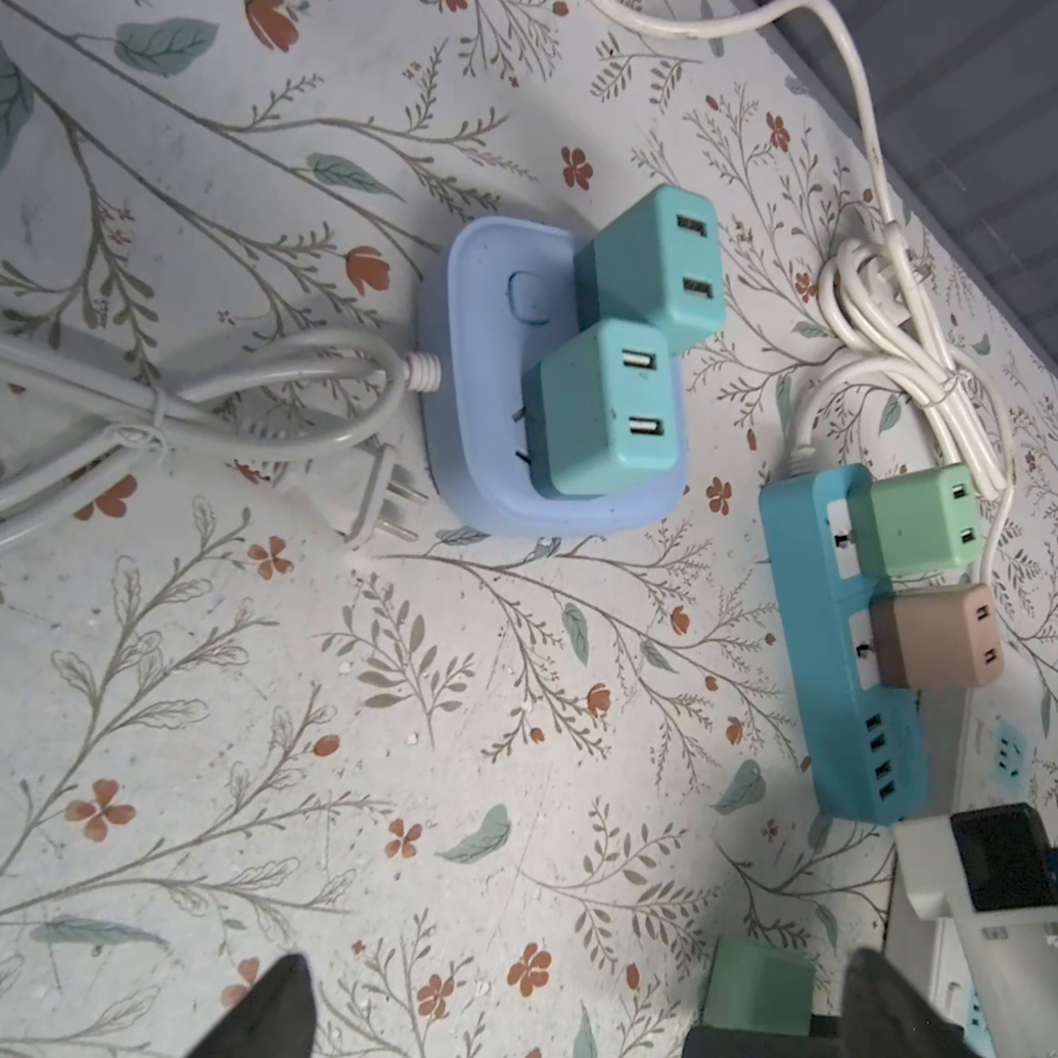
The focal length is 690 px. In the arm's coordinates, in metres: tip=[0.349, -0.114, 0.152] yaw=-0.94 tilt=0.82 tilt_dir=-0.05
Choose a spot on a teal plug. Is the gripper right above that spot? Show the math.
Teal plug: at (647, 268)
Where the gripper would land: (309, 838)
Error right in the picture ≈ 0.072 m
Error up in the picture ≈ 0.159 m
Picture right, in the arm's axes = (cos(yaw), sin(yaw)) = (cos(-0.94), sin(-0.94)) = (0.590, -0.808)
Picture up, in the arm's axes = (-sin(yaw), cos(yaw)) = (0.808, 0.590)
Move = error right * picture right + error up * picture up = 0.072 * (0.590, -0.808) + 0.159 * (0.808, 0.590) = (0.171, 0.036) m
Target = tip + move = (0.349, -0.114) + (0.171, 0.036) = (0.520, -0.078) m
Distance to move = sqrt(0.171^2 + 0.036^2) = 0.175 m
Lined up (within 0.02 m)? 0.175 >= 0.02, so no
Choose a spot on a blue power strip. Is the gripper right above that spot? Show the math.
Blue power strip: at (858, 719)
Where the gripper would land: (309, 838)
Error right in the picture ≈ 0.231 m
Error up in the picture ≈ 0.030 m
Picture right, in the arm's axes = (cos(yaw), sin(yaw)) = (cos(-0.94), sin(-0.94)) = (0.590, -0.808)
Picture up, in the arm's axes = (-sin(yaw), cos(yaw)) = (0.808, 0.590)
Move = error right * picture right + error up * picture up = 0.231 * (0.590, -0.808) + 0.030 * (0.808, 0.590) = (0.161, -0.169) m
Target = tip + move = (0.349, -0.114) + (0.161, -0.169) = (0.510, -0.283) m
Distance to move = sqrt(0.161^2 + (-0.169)^2) = 0.233 m
Lined up (within 0.02 m)? 0.233 >= 0.02, so no
